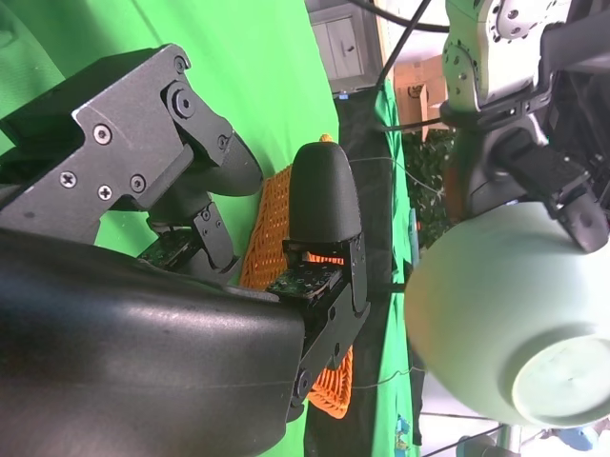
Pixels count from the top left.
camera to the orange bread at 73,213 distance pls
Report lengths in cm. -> I'd need a view that shows the orange bread, and this one doesn't.
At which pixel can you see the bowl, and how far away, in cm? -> 497,314, 26 centimeters
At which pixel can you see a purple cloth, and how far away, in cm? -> There isn't a purple cloth in this view.
